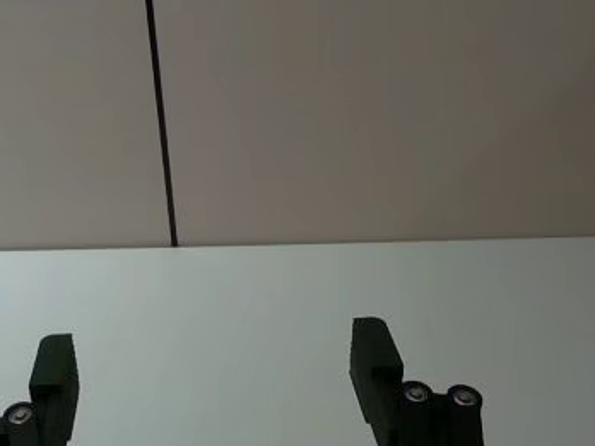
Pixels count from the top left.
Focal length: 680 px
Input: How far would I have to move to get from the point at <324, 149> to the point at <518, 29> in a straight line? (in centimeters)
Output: About 13.7 cm.
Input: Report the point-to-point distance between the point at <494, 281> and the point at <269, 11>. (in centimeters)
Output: Somewhere around 23.2 cm.
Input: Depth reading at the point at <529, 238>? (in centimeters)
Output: Depth: 50.5 cm.
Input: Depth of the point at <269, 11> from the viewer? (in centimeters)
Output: Maybe 38.9 cm.
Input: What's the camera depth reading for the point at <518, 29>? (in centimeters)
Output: Roughly 40.8 cm.
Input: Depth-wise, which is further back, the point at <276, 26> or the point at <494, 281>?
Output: I think the point at <494, 281>.
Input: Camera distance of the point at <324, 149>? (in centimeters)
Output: The camera is 44.8 cm from the point at <324, 149>.
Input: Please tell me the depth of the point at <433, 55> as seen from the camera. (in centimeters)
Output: Depth: 41.4 cm.
